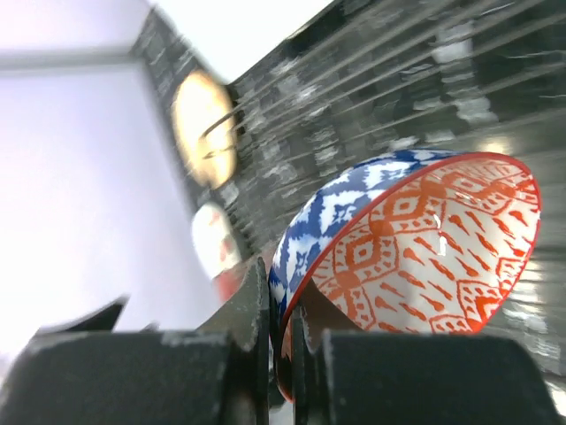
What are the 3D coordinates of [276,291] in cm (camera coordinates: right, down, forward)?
(-0.3, 2.2, 10.1)

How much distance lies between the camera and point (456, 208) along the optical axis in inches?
5.91

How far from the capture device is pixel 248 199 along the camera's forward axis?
0.658 m

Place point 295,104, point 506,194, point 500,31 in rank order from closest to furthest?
point 506,194 → point 500,31 → point 295,104

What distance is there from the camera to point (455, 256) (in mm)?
159

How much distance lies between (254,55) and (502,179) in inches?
14.92

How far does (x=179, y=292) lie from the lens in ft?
2.887

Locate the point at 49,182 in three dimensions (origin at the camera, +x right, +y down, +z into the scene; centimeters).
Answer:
(-50.5, -7.1, 72.9)

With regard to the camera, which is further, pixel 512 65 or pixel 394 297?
pixel 512 65

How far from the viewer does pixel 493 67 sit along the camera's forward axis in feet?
0.912

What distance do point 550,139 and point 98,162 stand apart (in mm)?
821

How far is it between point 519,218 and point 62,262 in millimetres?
839

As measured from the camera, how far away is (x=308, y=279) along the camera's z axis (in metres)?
0.090

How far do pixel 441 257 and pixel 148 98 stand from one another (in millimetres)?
862

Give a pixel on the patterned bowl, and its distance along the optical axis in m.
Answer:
[407, 239], 0.164 m

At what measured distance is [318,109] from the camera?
44.1 centimetres

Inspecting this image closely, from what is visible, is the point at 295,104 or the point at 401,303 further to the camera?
the point at 295,104

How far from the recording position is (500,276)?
15.1 cm
